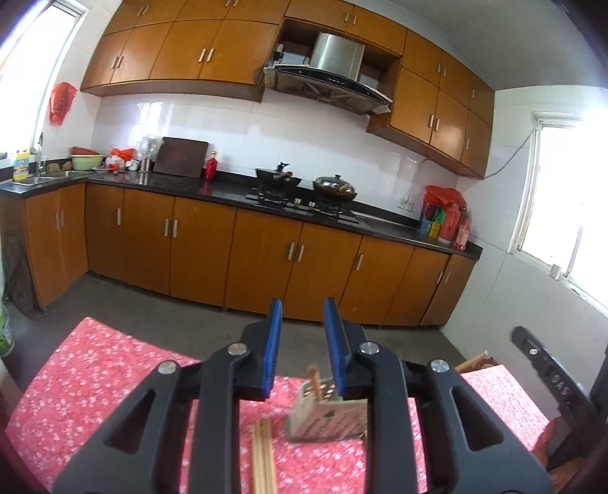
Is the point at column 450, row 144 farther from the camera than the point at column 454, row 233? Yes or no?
No
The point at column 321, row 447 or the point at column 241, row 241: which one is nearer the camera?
The point at column 321, row 447
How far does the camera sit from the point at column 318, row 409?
Approx. 0.23 metres
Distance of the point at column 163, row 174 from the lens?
Approx. 1.50 metres
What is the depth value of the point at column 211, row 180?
Approx. 1.64 metres
